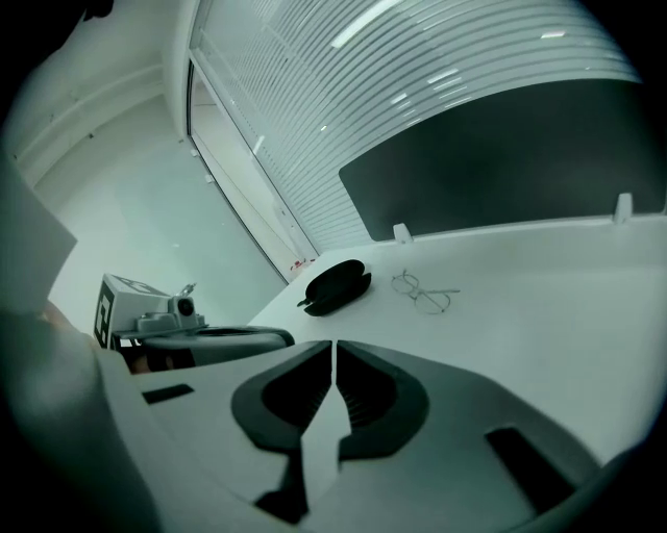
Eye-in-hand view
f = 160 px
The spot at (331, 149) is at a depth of 15 inches.
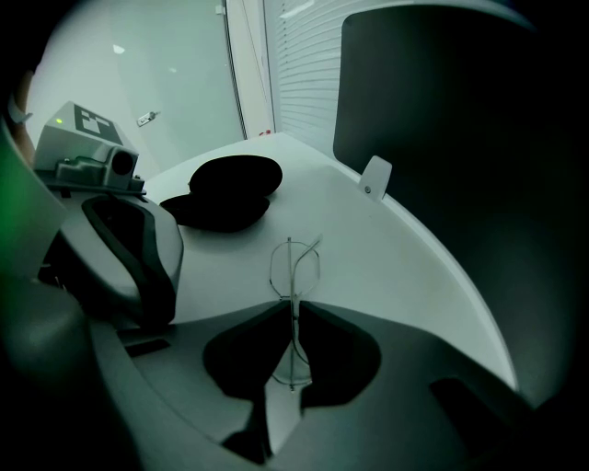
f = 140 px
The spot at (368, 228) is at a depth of 6 inches.
